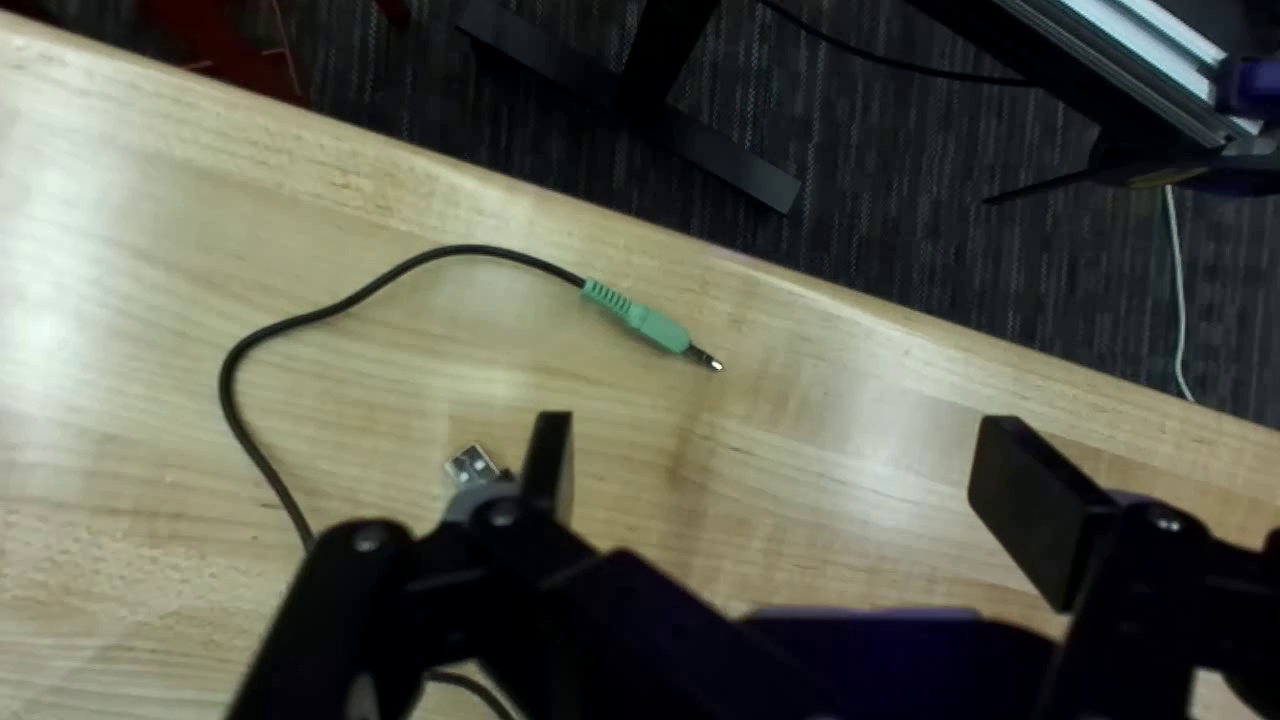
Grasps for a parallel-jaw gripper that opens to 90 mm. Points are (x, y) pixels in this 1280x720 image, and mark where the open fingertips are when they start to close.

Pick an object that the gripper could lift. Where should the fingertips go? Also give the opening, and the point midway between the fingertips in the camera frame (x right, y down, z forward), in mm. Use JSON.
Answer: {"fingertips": [[505, 306], [512, 213]], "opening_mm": 28, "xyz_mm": [-39, -30, 218]}

